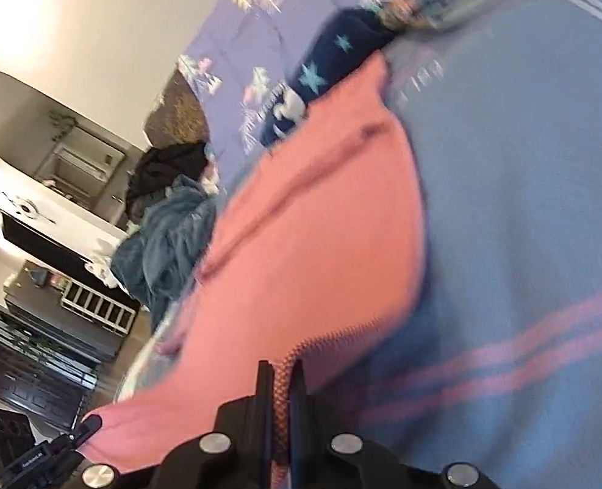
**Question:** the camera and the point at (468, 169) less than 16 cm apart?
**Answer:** Nope.

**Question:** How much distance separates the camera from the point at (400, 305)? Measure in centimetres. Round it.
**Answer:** 21 cm.

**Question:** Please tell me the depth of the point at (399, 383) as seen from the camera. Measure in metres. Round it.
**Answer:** 0.18 m.

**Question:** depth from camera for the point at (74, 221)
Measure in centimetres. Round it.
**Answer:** 304 cm.

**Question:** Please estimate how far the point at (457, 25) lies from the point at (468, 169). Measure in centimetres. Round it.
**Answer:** 23 cm.

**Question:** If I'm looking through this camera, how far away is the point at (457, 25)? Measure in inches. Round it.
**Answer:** 13 in.

